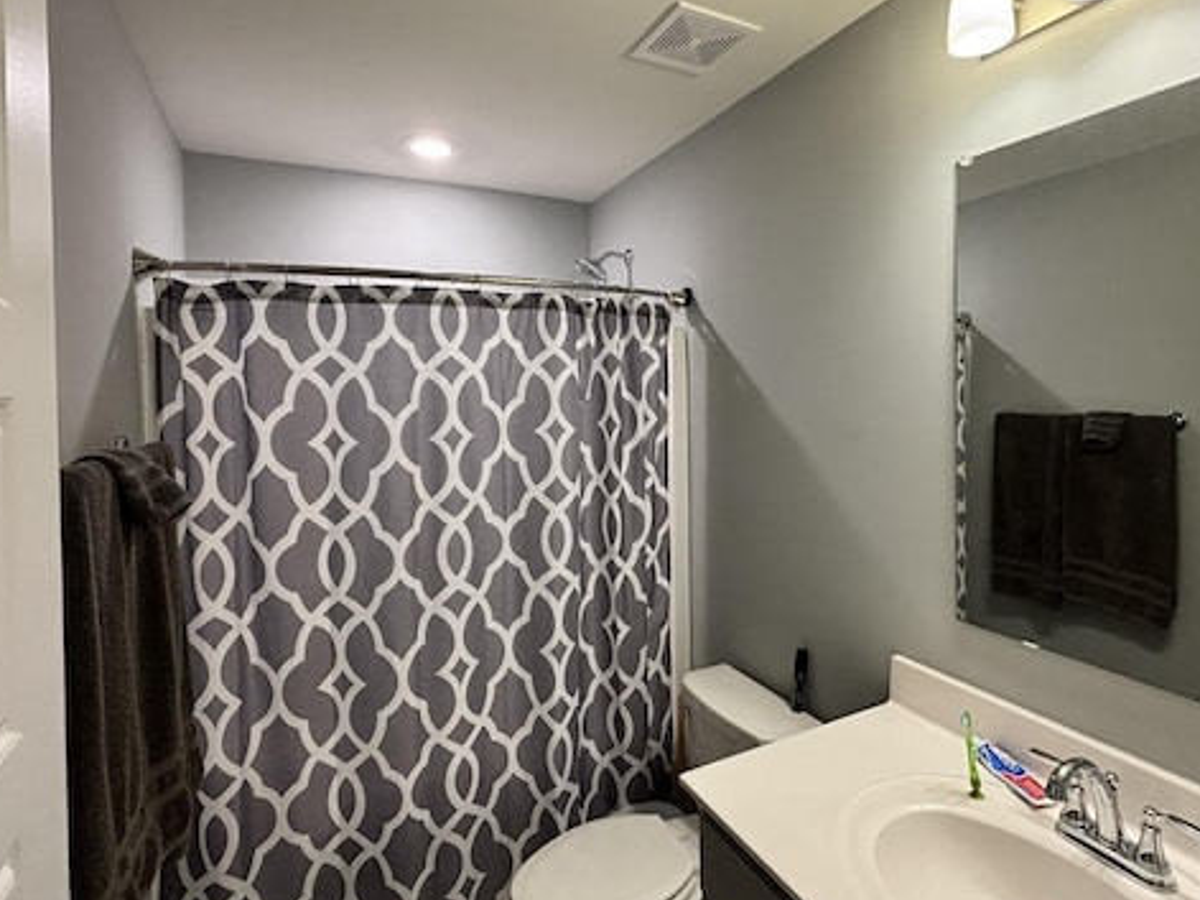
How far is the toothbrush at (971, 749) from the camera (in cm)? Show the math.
Edge pixels: (966, 710), (977, 799)
Physical size across the line of sight ≈ 14.7 cm
Size in pixels = √((977 − 966)² + (799 − 710)²) = 90 px
Focal length ≈ 640 px
Distance = focal length × physical size / size in pixels = 640 × 14.7 / 90 = 104.5 cm
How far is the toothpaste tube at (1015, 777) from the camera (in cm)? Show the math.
Edge pixels: (976, 745), (1052, 806)
Physical size across the line of sight ≈ 16.2 cm
Size in pixels = √((1052 − 976)² + (806 − 745)²) = 97 px
Distance = focal length × physical size / size in pixels = 640 × 16.2 / 97 = 106.9 cm
